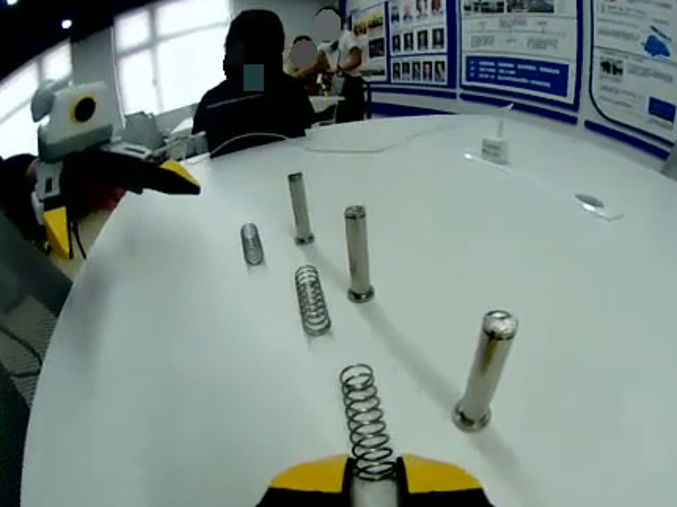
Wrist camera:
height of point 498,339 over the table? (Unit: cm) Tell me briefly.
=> Its height is 5.4 cm.
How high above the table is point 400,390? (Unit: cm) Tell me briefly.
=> Its height is 0.0 cm.
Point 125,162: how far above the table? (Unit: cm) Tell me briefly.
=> Its height is 9.7 cm.
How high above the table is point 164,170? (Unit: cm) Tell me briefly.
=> It's 7.8 cm up.
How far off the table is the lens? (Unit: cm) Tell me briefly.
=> The camera is at 12.7 cm.
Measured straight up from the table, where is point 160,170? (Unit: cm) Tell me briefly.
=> It's 7.9 cm up.
